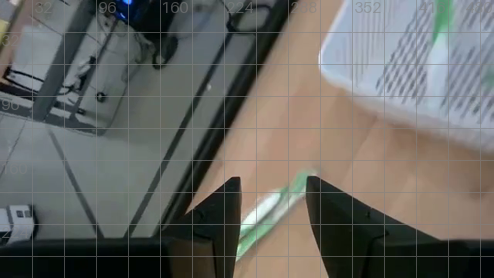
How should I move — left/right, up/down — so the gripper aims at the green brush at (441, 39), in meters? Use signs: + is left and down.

(-0.133, -0.064)

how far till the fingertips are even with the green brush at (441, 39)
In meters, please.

0.104

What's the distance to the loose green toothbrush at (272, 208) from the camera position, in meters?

0.259

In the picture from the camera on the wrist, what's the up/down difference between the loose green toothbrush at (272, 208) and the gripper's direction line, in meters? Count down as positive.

0.099

